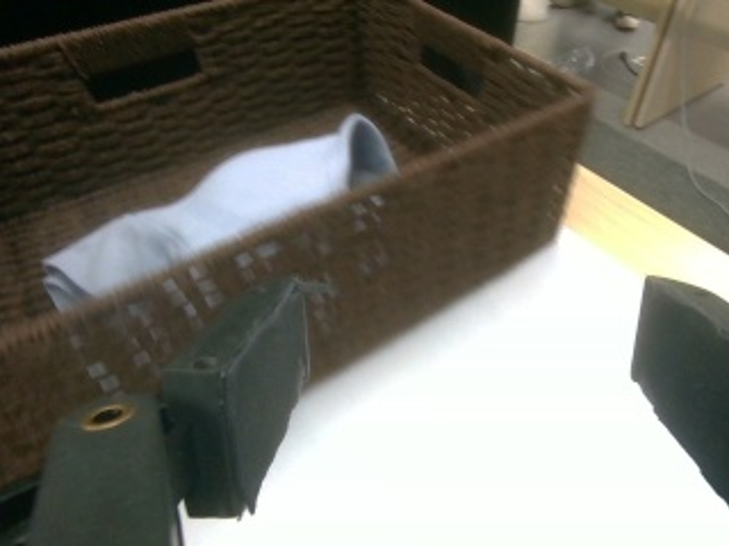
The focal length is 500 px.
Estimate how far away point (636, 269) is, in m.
0.360
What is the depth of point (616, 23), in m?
2.285
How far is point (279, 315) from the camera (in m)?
0.083
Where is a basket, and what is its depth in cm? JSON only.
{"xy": [101, 112], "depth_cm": 36.6}
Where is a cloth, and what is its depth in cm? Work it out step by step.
Location: (272, 180)
Endpoints: (43, 278), (382, 136)
Size in the image = √((382 - 43)² + (278 - 136)²) = 368 px
True size ≈ 22.7 cm
Depth = focal length × true size / size in the image = 500 × 22.7 / 368 = 30.8 cm
